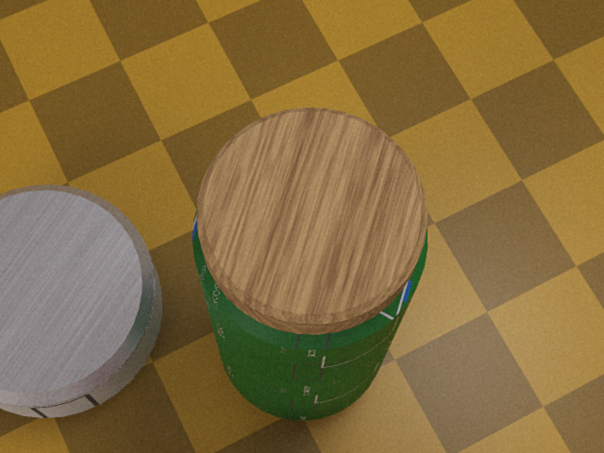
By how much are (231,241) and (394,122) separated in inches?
7.53

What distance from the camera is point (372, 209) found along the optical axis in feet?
0.841

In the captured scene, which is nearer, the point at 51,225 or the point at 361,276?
the point at 361,276

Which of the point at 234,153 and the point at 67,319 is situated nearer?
the point at 234,153

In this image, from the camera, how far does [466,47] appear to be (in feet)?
1.449

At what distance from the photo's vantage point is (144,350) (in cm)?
37.7

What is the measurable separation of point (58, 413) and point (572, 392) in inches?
7.78

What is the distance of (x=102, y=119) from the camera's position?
0.427m

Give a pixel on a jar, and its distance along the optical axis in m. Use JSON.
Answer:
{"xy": [309, 257], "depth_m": 0.252}

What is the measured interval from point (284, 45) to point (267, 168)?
0.192m

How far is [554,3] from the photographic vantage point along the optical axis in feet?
1.477

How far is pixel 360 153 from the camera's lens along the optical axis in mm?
262

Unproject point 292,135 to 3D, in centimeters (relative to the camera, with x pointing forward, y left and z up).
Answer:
(26.3, 0.3, 2.4)

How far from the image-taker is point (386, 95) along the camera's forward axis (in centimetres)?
43.3

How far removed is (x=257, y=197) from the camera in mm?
257

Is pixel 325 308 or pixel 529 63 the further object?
pixel 529 63

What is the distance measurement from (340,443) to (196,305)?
79 mm

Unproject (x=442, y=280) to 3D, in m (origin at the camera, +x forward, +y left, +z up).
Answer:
(0.405, -0.057, -0.022)
